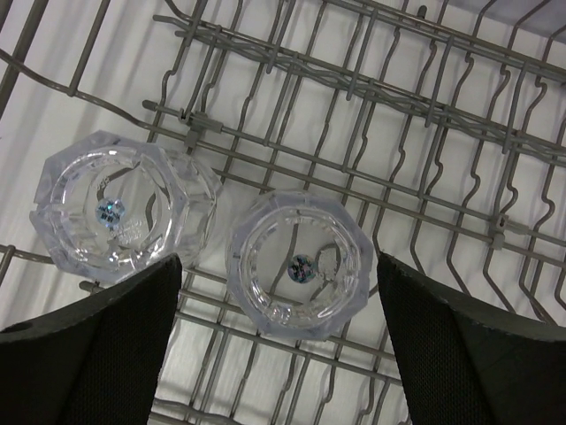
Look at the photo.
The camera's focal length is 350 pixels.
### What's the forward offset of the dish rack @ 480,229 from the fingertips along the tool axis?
7.4 centimeters ahead.

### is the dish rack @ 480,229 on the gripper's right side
yes

